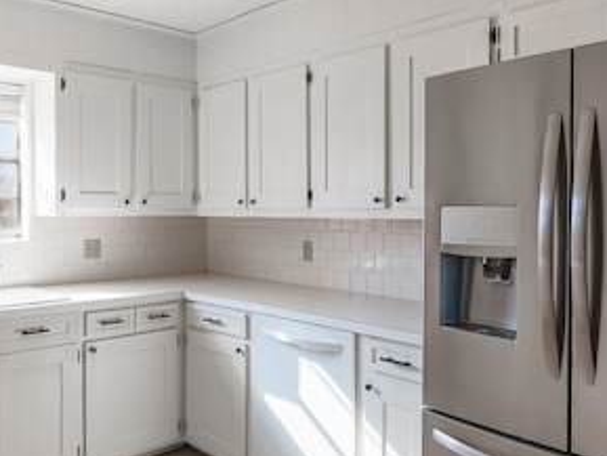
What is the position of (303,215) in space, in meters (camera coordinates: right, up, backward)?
(-0.01, 0.06, -3.25)

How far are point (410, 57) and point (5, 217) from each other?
2.31 m

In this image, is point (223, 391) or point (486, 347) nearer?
point (486, 347)

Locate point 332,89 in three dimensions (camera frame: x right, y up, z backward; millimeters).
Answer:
(128, 645, -3115)

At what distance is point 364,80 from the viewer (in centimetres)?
297

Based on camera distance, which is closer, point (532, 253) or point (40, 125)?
point (532, 253)

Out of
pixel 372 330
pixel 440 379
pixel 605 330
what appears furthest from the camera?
pixel 372 330

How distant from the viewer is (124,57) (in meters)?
3.61

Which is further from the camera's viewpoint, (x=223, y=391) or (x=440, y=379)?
(x=223, y=391)

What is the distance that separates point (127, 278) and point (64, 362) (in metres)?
1.05

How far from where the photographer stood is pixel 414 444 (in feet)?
7.76

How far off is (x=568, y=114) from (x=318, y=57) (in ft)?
5.41

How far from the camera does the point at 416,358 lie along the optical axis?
2345 millimetres

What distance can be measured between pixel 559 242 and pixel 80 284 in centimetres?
274

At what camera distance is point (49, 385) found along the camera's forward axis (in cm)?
288

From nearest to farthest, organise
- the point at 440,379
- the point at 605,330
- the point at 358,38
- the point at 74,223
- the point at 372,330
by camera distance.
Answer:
the point at 605,330
the point at 440,379
the point at 372,330
the point at 358,38
the point at 74,223

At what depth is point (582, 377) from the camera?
168 centimetres

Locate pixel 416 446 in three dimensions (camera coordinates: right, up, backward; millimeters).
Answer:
(414, -812, -2360)

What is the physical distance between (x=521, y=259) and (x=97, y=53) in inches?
103

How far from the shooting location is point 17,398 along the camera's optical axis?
2771 millimetres

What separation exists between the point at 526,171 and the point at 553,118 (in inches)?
5.9

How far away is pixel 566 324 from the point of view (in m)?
1.72

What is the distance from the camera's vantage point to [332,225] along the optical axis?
3.59 metres
